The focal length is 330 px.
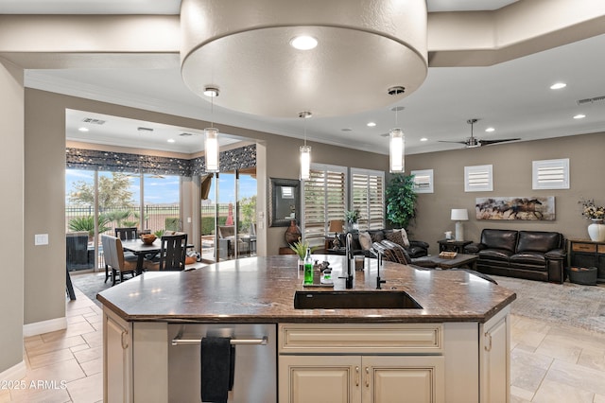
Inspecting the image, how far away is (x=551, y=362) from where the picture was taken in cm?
306

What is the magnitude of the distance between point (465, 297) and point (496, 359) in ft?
1.19

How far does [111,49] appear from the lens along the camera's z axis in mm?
2469

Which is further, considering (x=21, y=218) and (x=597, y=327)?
(x=597, y=327)

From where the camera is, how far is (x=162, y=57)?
2.52m

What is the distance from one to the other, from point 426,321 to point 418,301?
0.26 m

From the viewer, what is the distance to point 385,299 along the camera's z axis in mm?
2252

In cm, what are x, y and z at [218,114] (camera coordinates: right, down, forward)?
(-130, -134, 518)

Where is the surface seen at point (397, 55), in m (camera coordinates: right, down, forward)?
(0.51, -0.79, 1.81)

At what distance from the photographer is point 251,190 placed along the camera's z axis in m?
7.09

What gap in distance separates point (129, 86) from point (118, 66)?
150cm

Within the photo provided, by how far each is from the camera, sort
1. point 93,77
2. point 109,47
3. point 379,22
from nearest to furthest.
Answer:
point 379,22
point 109,47
point 93,77

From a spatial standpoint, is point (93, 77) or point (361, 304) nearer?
point (361, 304)

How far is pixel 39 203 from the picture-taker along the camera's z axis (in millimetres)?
3723

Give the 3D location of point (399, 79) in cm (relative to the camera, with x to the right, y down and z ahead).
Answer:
(61, -76, 209)

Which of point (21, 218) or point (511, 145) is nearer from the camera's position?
point (21, 218)

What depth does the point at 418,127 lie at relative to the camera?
20.7 feet

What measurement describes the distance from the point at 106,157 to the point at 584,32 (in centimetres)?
801

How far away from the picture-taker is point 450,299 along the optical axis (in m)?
2.03

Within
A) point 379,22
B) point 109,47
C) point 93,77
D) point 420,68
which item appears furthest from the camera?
point 93,77

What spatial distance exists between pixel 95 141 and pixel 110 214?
1647 millimetres

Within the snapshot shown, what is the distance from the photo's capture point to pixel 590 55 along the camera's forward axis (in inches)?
130

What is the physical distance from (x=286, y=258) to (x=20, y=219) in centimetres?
238
